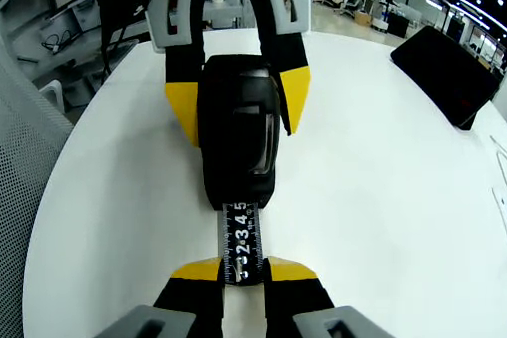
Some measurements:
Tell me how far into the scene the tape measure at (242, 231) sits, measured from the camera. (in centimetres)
approximately 12.7 cm
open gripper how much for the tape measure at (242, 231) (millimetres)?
approximately 23 mm
